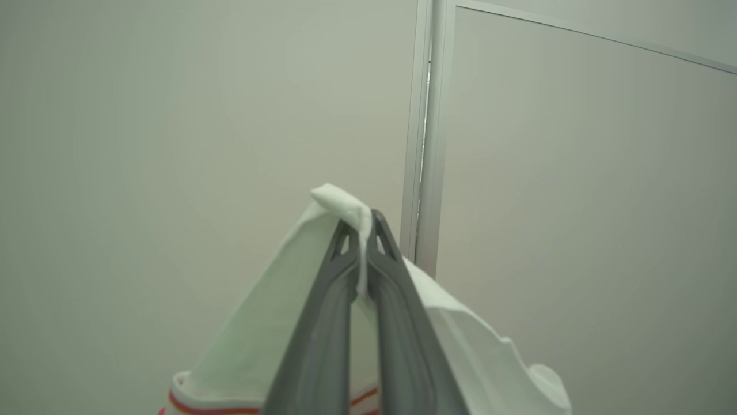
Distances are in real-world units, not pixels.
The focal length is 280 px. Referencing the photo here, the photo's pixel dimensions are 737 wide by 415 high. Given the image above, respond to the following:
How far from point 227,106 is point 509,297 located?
0.581m

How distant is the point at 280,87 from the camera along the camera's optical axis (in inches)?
17.65

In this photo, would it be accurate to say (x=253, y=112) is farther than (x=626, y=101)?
No

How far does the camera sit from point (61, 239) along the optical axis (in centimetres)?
38.5

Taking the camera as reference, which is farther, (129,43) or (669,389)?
(669,389)

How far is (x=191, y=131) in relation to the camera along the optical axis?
425 millimetres

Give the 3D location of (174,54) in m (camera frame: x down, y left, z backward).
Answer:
(-0.222, 0.294, -0.418)

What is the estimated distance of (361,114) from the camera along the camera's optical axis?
47.4cm

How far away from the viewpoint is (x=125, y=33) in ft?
1.320

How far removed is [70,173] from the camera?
390 millimetres

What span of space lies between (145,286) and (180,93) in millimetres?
294

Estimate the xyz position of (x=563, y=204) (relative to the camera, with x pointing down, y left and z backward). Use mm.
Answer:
(9, -375, -528)

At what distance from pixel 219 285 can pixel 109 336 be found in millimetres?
171

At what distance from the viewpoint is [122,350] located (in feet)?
1.303

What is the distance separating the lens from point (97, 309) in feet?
1.287

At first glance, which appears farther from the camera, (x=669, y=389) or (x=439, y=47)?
(x=669, y=389)

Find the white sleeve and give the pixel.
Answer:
(259, 340)

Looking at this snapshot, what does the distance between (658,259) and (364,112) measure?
0.668m
